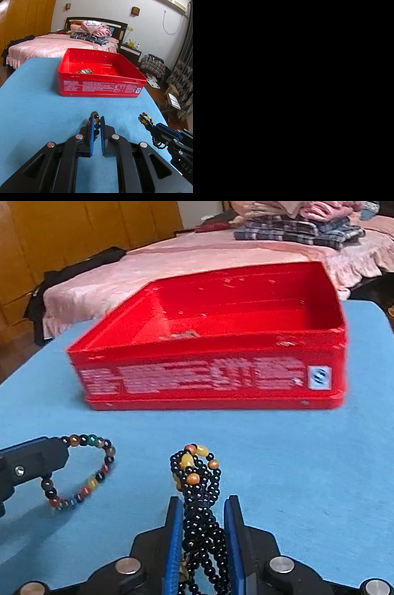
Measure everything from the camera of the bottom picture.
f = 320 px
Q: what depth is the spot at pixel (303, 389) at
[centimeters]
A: 23.1
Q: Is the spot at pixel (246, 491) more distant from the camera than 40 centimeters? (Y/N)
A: N
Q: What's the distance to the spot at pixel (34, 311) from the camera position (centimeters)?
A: 178.0
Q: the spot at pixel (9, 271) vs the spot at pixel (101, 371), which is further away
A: spot at pixel (9, 271)
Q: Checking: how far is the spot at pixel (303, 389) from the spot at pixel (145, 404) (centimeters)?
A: 14.0
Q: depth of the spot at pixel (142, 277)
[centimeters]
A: 105.4
